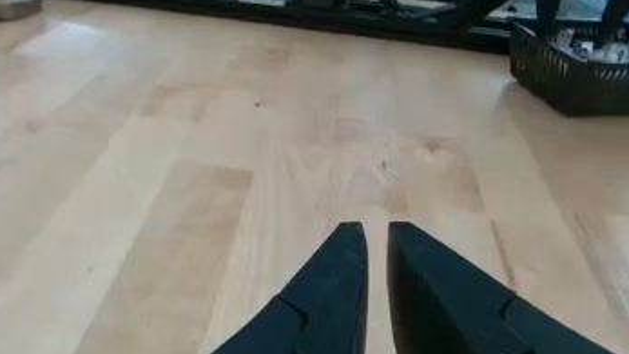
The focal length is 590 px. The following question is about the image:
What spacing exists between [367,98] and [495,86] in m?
0.134

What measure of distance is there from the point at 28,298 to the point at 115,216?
0.065 metres

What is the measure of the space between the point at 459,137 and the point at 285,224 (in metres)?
0.170

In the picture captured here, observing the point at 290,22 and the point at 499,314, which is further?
the point at 290,22

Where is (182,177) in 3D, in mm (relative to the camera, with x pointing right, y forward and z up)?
(-77, 344, 0)

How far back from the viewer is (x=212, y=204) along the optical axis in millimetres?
324

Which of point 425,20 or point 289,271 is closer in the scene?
point 289,271

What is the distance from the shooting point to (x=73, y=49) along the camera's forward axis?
48.2 centimetres

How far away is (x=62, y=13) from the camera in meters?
0.550

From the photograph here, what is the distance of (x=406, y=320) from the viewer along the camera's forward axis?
0.300ft

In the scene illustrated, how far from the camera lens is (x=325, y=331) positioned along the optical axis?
2.61 inches

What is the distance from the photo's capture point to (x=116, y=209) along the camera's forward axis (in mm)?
310

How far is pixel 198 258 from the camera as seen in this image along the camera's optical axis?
11.25 inches

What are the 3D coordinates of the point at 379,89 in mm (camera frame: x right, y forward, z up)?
(54, 482, 72)

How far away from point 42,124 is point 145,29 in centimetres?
19.2

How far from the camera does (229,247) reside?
0.967 feet

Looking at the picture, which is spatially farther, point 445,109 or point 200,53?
point 200,53

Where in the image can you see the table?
(377, 242)
